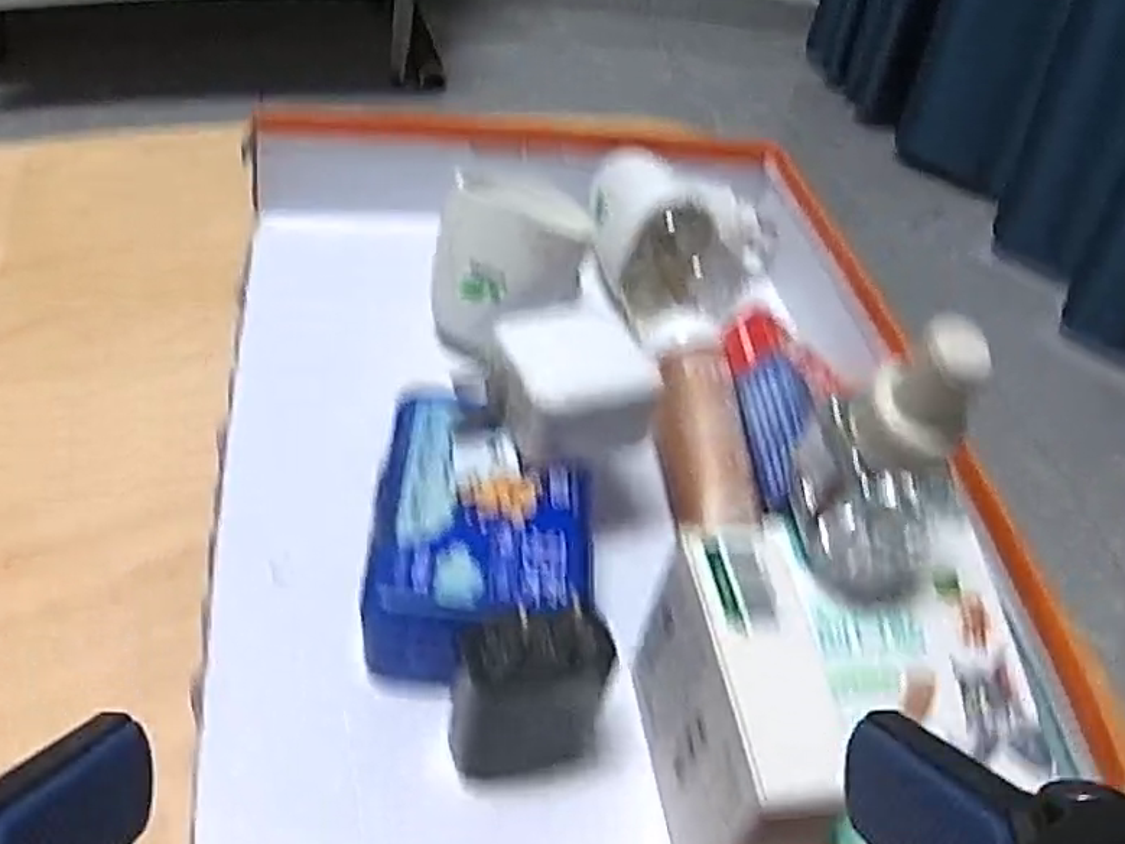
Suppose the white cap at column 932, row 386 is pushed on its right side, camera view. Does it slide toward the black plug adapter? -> yes
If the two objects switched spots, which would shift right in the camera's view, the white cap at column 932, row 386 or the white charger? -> the white charger
